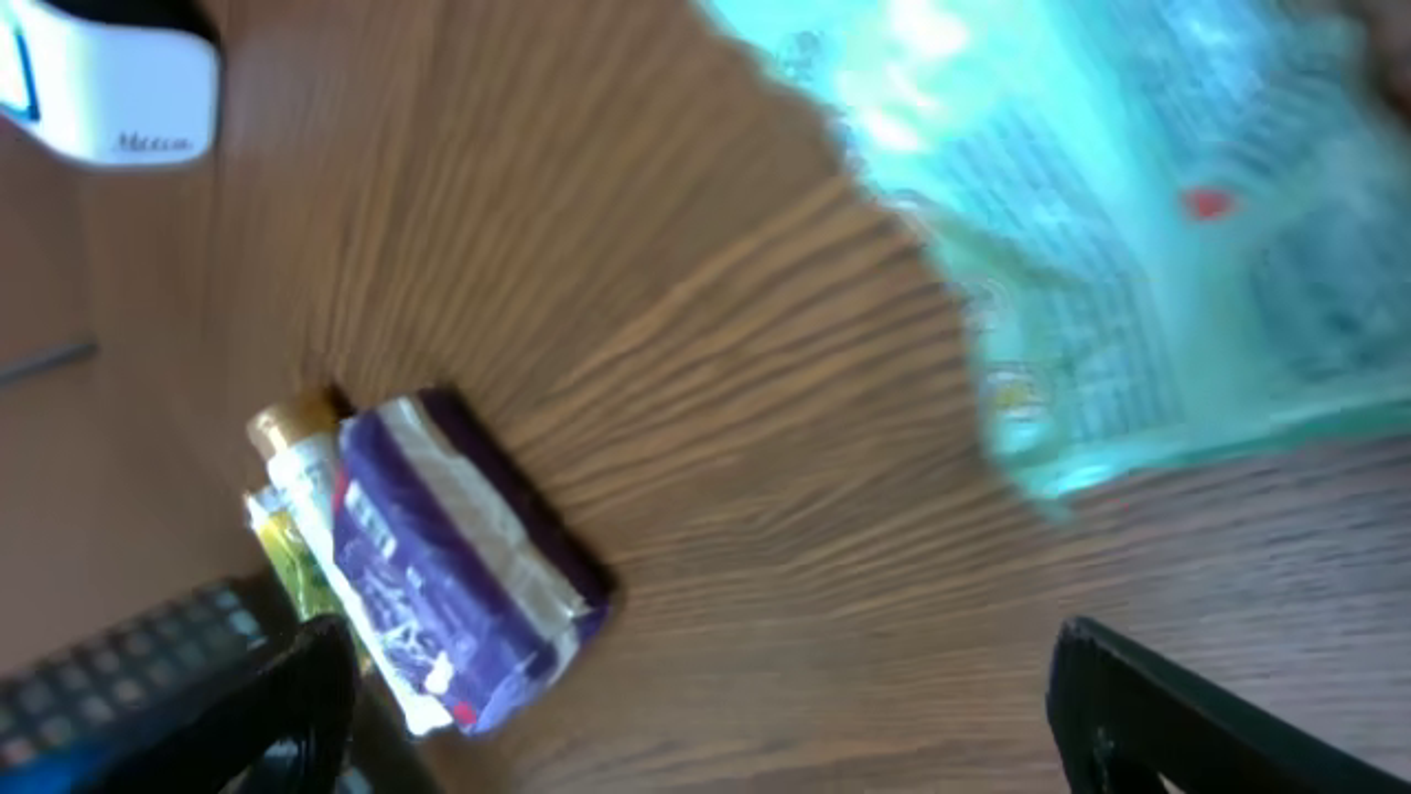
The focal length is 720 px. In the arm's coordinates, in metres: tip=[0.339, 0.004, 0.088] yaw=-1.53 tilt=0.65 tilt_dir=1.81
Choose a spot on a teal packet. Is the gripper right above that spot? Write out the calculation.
Teal packet: pixel (1198, 223)
Spot straight below the gripper: (965, 363)
Gap right in the image: about 0.035 m
Gap up in the image: about 0.046 m
Image right, in the arm's axes = (cos(yaw), sin(yaw)) = (cos(-1.53), sin(-1.53)) = (0.041, -0.999)
Image up, in the arm's axes = (-sin(yaw), cos(yaw)) = (0.999, 0.041)
Move = gap right * image right + gap up * image up = 0.035 * (0.041, -0.999) + 0.046 * (0.999, 0.041) = (0.047, -0.033) m
New position = tip + move = (0.339, 0.004) + (0.047, -0.033) = (0.386, -0.029) m
Distance to move = sqrt(0.047^2 + (-0.033)^2) = 0.057 m
Lined up (within 0.02 m)? 0.057 >= 0.02, so no
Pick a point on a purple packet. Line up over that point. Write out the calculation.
Purple packet: pixel (472, 576)
Spot straight below the gripper: (965, 363)
Gap right in the image: about -0.154 m
Gap up in the image: about -0.130 m
Image right, in the arm's axes = (cos(yaw), sin(yaw)) = (cos(-1.53), sin(-1.53)) = (0.041, -0.999)
Image up, in the arm's axes = (-sin(yaw), cos(yaw)) = (0.999, 0.041)
Move = gap right * image right + gap up * image up = -0.154 * (0.041, -0.999) + (-0.130) * (0.999, 0.041) = (-0.136, 0.149) m
New position = tip + move = (0.339, 0.004) + (-0.136, 0.149) = (0.203, 0.153) m
Distance to move = sqrt((-0.136)^2 + 0.149^2) = 0.202 m
Already lined up (within 0.02 m)? 0.202 >= 0.02, so no
